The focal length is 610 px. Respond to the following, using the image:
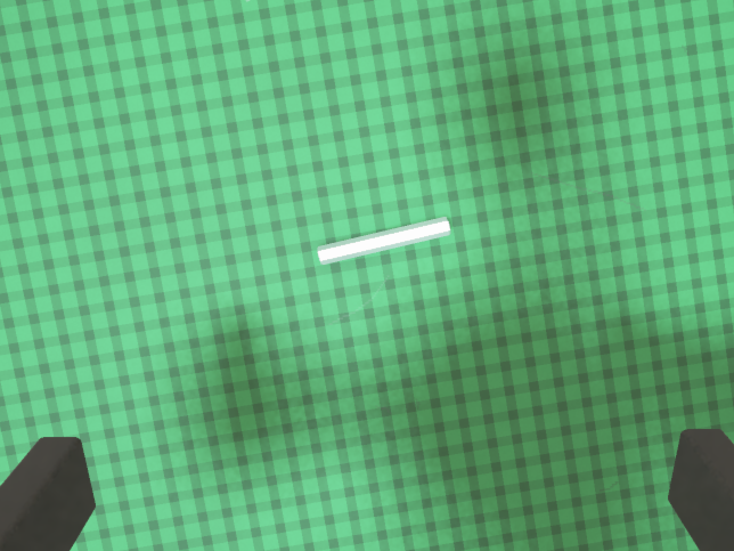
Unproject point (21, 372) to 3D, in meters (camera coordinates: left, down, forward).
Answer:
(0.110, 0.031, 0.198)

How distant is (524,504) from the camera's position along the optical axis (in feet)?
0.652

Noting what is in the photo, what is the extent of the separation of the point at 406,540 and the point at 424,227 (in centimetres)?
10.2

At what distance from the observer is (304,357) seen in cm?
19.6

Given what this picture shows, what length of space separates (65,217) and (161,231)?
0.030m

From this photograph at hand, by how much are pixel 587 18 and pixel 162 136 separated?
0.449 ft

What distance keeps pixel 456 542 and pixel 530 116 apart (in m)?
0.139

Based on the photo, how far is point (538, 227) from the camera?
7.57 inches

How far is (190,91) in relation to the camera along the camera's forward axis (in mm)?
190

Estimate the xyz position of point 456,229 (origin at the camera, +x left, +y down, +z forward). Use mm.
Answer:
(-28, -14, 193)

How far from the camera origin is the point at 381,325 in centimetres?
19.5

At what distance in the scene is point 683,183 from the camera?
0.191 meters

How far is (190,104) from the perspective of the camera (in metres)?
0.191

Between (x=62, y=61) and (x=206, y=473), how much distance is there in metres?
0.137

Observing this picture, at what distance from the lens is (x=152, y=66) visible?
0.624 feet

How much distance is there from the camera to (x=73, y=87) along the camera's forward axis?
0.626 feet

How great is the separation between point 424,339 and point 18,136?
5.56 inches

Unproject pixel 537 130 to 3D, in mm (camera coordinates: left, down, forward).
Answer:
(-53, -45, 190)
